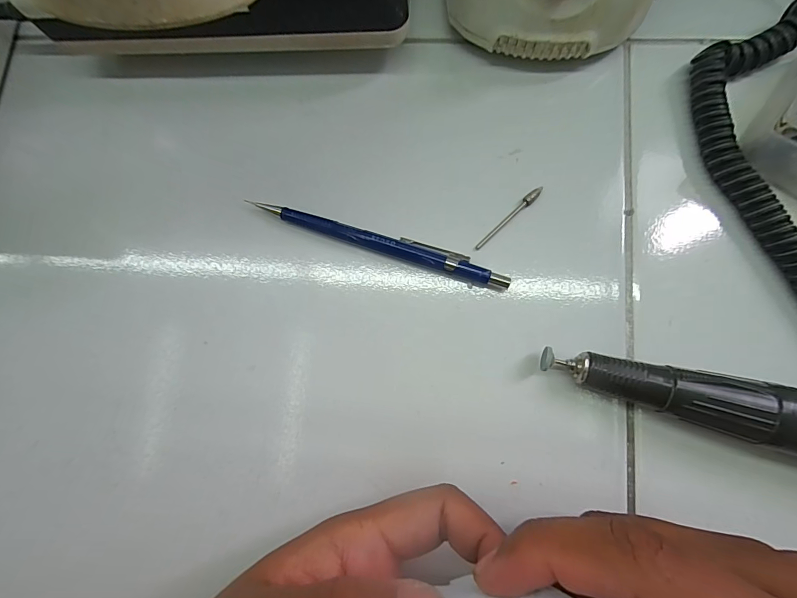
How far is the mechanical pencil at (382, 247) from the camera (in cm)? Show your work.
Opposite edges: (247, 202), (511, 284)
Actual span across the view ≈ 14.1 cm
Span in pixels = √((511 − 247)² + (284 − 202)²) = 276 px
Focal length ≈ 380 px
Depth = focal length × actual span / span in pixels = 380 × 14.1 / 276 = 19.4 cm
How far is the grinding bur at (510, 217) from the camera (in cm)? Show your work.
Opposite edges: (541, 186), (477, 250)
Actual span across the view ≈ 4.6 cm
Span in pixels = √((541 − 477)² + (250 − 186)²) = 91 px
Depth = focal length × actual span / span in pixels = 380 × 4.6 / 91 = 19.2 cm
